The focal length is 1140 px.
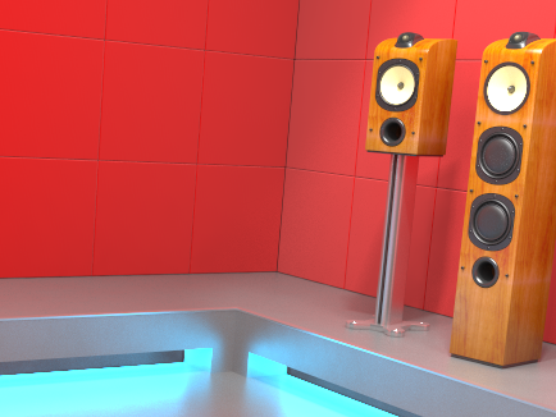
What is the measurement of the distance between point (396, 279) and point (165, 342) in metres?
0.88

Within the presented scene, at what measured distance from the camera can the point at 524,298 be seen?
368 cm

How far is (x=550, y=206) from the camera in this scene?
3.72 meters

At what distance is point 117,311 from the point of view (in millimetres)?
4087

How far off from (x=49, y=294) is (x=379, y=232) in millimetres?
1449

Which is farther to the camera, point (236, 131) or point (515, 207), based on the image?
point (236, 131)

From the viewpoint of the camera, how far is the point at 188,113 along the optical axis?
5.07 m

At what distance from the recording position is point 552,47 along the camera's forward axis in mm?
3602

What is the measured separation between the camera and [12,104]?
4.56 metres

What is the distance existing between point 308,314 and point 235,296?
410 mm

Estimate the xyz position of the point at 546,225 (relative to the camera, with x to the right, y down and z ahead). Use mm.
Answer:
(854, 59, 3715)

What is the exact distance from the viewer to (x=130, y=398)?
384 centimetres

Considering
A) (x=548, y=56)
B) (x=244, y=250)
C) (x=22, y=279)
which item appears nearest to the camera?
(x=548, y=56)

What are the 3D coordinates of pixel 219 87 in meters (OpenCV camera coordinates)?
(-0.26, -0.54, 5.16)

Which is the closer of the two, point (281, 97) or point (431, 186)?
point (431, 186)

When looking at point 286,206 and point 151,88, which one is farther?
point 286,206

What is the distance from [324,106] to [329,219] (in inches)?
20.0

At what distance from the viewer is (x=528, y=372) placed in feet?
11.9

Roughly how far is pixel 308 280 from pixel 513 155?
1814mm

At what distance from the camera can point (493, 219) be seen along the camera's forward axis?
365 cm

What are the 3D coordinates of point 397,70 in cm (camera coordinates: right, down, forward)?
(41, -47, 403)

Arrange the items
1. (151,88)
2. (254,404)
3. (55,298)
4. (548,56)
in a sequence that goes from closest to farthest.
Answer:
1. (548,56)
2. (254,404)
3. (55,298)
4. (151,88)

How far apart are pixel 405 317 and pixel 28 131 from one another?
1.69 meters
